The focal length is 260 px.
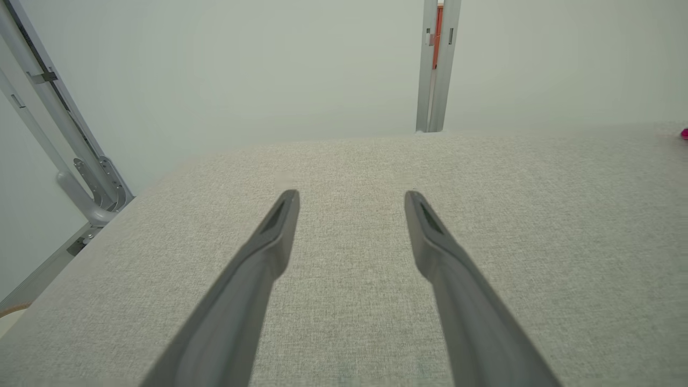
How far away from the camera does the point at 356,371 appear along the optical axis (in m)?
0.166

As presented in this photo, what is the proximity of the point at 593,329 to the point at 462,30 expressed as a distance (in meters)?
0.651

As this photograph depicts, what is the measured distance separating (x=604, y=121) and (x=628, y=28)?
0.241 meters

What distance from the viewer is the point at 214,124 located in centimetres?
75.6

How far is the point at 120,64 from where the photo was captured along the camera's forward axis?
66.3 centimetres

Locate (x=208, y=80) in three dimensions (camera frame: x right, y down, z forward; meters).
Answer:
(-0.358, -0.277, 0.688)

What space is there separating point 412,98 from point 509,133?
333mm

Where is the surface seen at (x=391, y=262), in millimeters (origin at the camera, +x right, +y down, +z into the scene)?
(41, 67, 226)

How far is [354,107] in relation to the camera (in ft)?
2.382

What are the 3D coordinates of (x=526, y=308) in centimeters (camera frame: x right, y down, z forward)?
(13.2, 9.0, 18.5)

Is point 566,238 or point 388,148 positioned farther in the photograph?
point 388,148

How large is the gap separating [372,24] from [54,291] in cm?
70.7

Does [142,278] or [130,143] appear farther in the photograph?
[130,143]

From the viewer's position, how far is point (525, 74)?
25.95 inches

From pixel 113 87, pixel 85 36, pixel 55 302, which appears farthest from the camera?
pixel 113 87

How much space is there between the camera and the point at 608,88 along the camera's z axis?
0.670 meters

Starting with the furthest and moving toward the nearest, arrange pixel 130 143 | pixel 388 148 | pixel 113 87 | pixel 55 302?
pixel 130 143
pixel 113 87
pixel 388 148
pixel 55 302

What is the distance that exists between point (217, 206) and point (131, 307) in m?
0.131

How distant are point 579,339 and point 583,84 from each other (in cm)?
78.2

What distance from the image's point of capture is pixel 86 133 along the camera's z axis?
761mm

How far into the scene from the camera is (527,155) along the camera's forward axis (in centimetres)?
34.9

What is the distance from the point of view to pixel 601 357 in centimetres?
15.7
